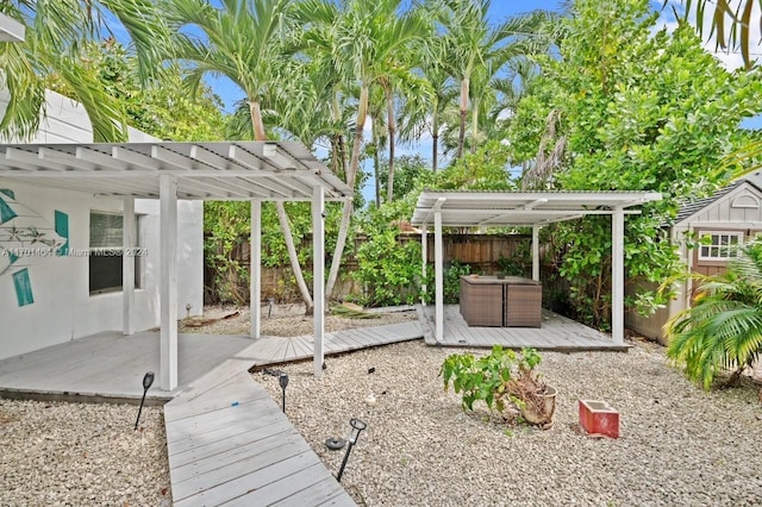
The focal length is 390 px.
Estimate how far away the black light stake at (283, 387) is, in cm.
326.8
